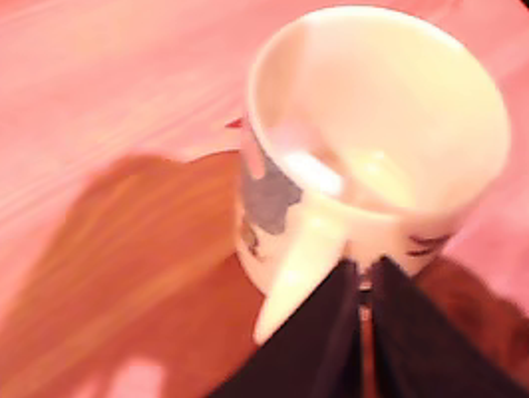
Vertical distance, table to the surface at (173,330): 0.0 inches
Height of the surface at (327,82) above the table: 2.1 inches
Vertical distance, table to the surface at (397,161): 0.9 inches
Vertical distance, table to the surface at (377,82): 2.2 inches
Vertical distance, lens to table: 11.4 inches
